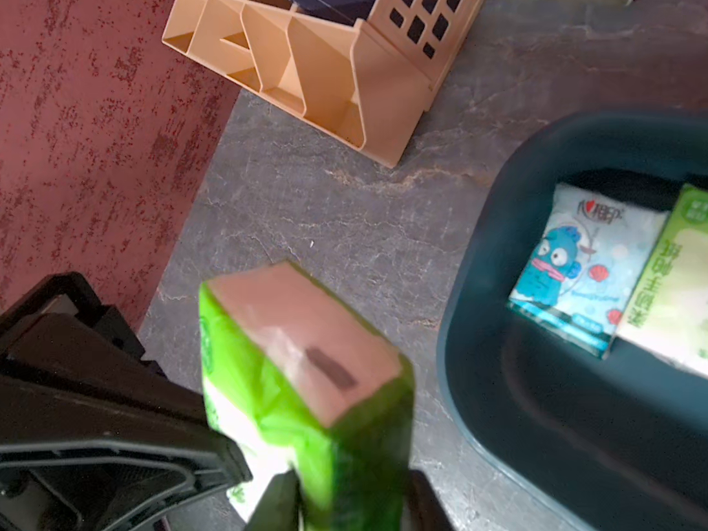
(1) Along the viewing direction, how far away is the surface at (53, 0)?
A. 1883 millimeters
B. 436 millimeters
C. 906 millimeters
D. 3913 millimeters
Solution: B
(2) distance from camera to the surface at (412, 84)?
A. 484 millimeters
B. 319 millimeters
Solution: B
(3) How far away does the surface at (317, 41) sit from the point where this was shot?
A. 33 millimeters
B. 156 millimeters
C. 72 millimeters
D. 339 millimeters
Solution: D
